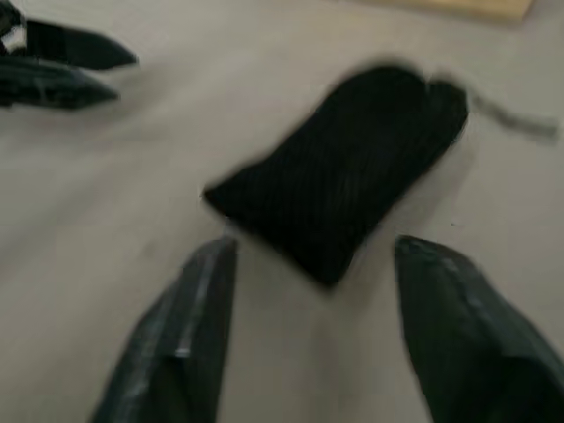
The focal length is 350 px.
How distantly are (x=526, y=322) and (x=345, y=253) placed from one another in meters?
0.092

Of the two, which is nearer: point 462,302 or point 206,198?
point 462,302

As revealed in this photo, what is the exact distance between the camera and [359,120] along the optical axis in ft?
0.661

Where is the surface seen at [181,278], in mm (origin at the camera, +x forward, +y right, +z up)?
(74, -20, -14)

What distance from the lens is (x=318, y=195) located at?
16.7 centimetres

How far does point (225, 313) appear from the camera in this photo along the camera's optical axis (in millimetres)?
84

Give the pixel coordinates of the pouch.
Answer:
[343,175]

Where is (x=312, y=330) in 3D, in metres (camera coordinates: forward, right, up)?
(0.127, 0.013, -0.044)

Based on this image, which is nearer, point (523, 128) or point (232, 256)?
point (232, 256)

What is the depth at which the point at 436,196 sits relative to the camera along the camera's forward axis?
18.6cm

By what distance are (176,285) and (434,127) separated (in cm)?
18.0

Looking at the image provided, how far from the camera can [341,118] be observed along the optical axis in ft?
0.667

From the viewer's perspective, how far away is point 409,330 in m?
0.088

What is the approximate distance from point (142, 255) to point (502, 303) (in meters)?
0.149

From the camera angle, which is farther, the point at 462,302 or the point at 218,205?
the point at 218,205

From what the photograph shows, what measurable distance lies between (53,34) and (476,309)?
29.7 cm

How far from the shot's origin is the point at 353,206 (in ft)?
0.540

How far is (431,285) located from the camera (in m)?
0.076
